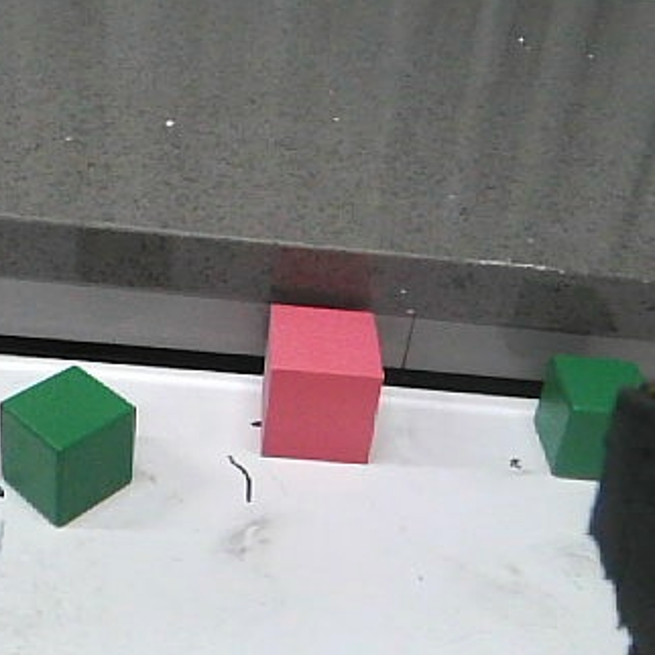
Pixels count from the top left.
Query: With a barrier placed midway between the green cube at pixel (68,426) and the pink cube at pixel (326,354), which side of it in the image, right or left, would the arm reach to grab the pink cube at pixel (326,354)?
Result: right
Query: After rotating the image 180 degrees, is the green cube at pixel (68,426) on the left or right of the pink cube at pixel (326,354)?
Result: right
